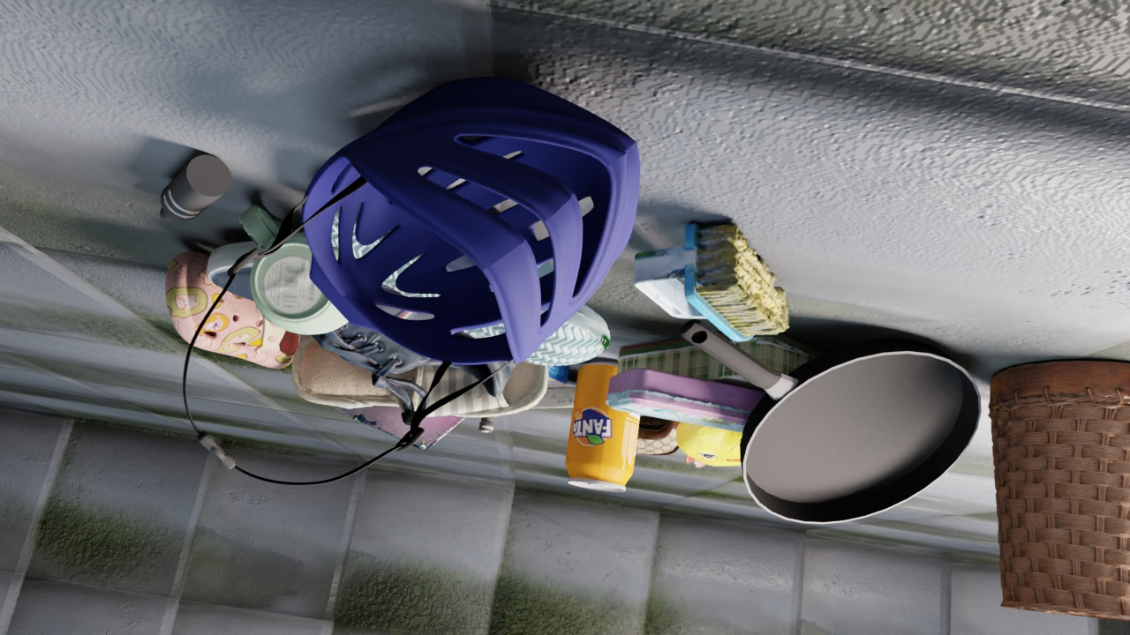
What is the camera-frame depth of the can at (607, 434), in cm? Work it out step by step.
Opposite edges: (613, 362), (594, 490)
True size across the view ≈ 15.1 cm
Size in the image = sqrt((613 - 594)^2 + (490 - 362)^2) = 129 px
Focal length ≈ 810 px
Distance = focal length * true size / size in the image = 810 * 15.1 / 129 = 94.8 cm
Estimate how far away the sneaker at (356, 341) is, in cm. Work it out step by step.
Opposite edges: (219, 246), (488, 412)
True size across the view ≈ 29.0 cm
Size in the image = sqrt((488 - 219)^2 + (412 - 246)^2) = 316 px
Distance = focal length * true size / size in the image = 810 * 29.0 / 316 = 74.3 cm
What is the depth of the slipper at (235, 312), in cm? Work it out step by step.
Opposite edges: (168, 266), (286, 367)
True size across the view ≈ 15.5 cm
Size in the image = sqrt((286 - 168)^2 + (367 - 266)^2) = 155 px
Distance = focal length * true size / size in the image = 810 * 15.5 / 155 = 81.0 cm
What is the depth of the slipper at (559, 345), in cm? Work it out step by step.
Opposite edges: (321, 337), (609, 331)
True size across the view ≈ 21.0 cm
Size in the image = sqrt((609 - 321)^2 + (337 - 331)^2) = 288 px
Distance = focal length * true size / size in the image = 810 * 21.0 / 288 = 59.1 cm
